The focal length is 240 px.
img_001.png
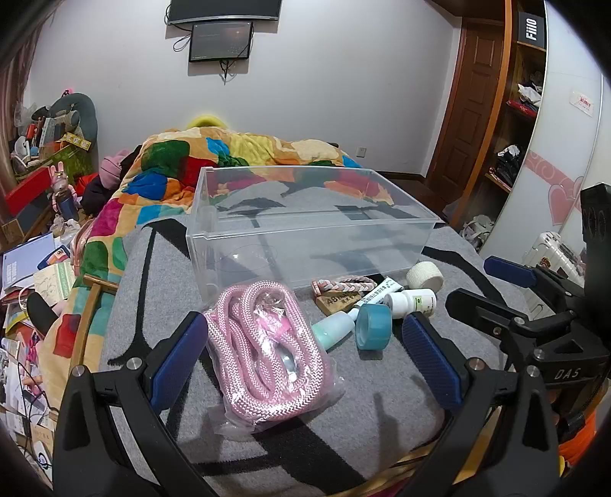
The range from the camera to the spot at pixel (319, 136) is 1.7 metres.
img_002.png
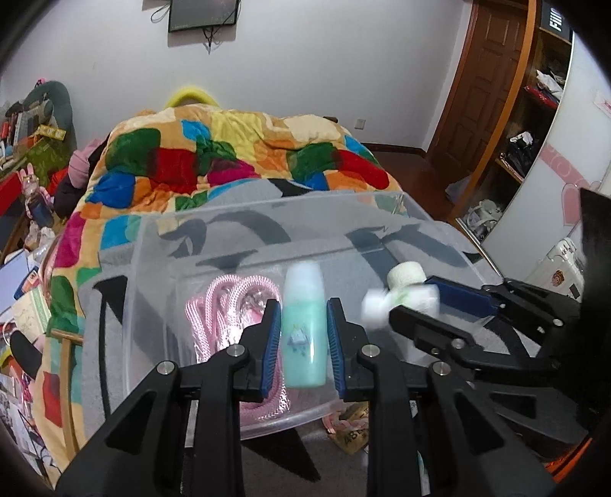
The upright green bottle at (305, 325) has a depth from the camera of 0.1 metres.
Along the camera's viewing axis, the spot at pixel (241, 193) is 0.4 metres out.
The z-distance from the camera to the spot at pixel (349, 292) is 0.2 metres.
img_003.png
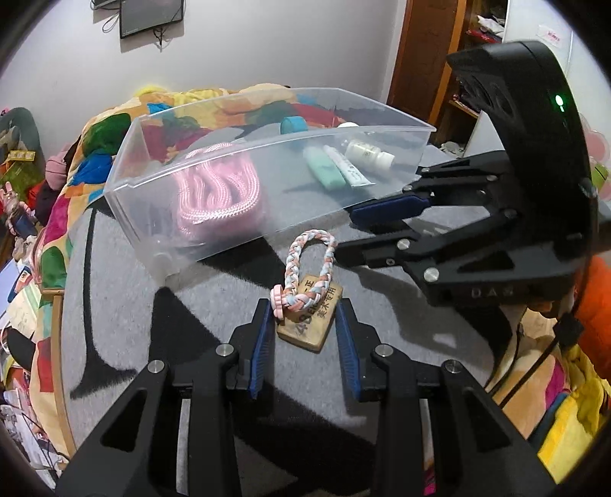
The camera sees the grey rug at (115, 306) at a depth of 0.1 metres.
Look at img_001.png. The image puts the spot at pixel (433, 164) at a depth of 2.1 metres.
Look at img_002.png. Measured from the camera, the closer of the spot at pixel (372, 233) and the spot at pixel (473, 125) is the spot at pixel (372, 233).
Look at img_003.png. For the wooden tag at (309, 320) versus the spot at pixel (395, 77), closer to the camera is the wooden tag at (309, 320).
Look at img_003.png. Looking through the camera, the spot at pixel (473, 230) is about 0.1 metres away.
